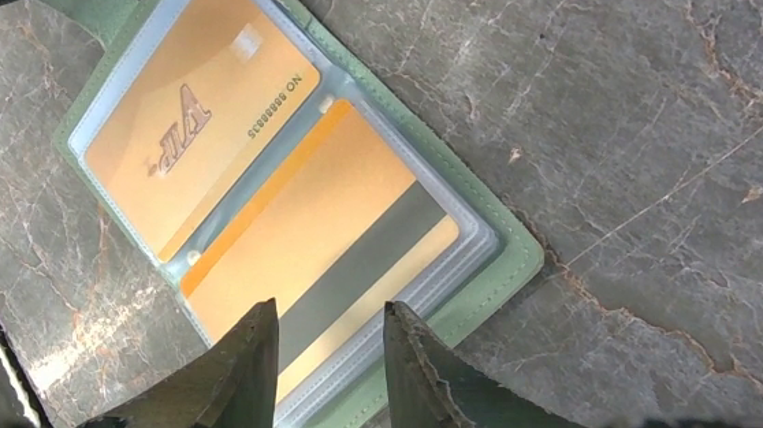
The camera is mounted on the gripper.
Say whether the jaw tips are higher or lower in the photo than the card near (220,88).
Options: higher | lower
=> lower
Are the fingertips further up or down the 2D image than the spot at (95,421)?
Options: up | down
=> up
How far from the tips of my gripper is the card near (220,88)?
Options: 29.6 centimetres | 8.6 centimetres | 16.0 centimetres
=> 8.6 centimetres
